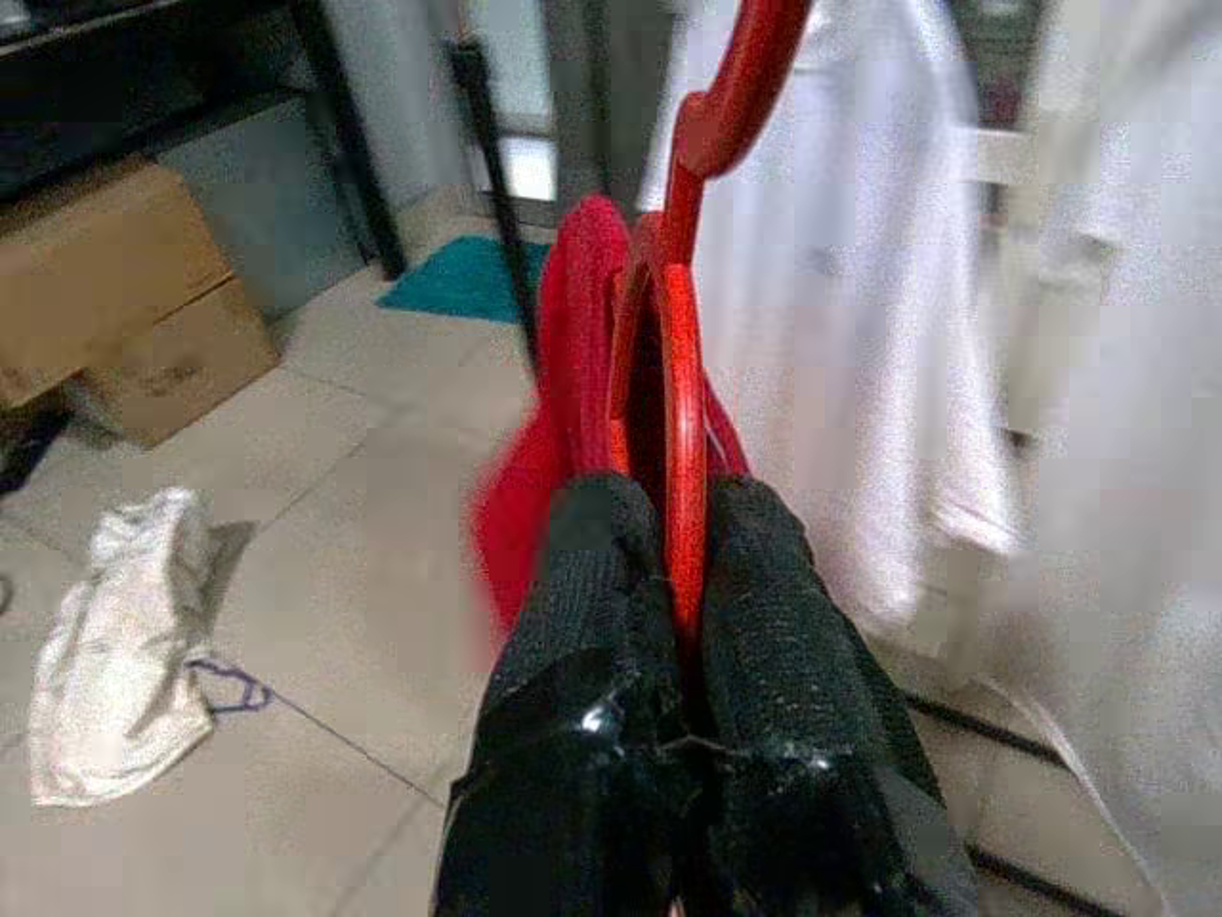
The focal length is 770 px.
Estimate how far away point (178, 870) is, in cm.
85.6
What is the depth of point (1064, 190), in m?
0.477
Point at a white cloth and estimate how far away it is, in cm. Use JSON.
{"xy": [117, 707], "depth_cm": 99.7}
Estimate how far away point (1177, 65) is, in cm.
40.6
